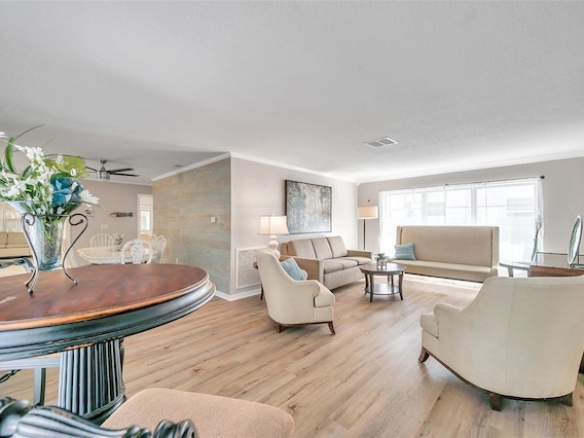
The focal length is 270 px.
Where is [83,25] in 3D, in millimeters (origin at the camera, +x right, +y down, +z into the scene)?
(-1184, -1101, 1453)

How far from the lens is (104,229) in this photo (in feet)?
21.2

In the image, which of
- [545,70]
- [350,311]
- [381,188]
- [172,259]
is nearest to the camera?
[545,70]

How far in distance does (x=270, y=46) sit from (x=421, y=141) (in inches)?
112

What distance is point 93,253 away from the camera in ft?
13.9

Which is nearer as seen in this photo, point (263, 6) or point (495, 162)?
point (263, 6)

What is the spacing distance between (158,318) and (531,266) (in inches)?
119

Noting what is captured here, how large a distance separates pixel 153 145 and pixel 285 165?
231cm

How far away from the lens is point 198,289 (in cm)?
102

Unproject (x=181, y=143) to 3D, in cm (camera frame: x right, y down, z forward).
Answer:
(-158, -107, 371)

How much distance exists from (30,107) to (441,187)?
6658 millimetres

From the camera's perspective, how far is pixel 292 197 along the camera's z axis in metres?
5.23

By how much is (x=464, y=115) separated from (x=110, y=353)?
3.57 meters

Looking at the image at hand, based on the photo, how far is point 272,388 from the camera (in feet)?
6.47

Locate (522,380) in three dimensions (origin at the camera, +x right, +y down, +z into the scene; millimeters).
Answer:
(1424, 1004, 1745)

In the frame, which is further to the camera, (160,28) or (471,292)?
(471,292)

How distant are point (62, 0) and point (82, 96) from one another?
1.20 meters

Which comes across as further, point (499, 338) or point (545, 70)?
point (545, 70)

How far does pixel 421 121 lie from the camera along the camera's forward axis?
3078 millimetres

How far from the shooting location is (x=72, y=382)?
1005mm

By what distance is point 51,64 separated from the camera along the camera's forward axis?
1.79 meters

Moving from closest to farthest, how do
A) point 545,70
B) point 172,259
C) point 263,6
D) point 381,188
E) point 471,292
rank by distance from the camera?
point 263,6, point 545,70, point 471,292, point 172,259, point 381,188

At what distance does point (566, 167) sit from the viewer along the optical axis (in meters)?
4.63
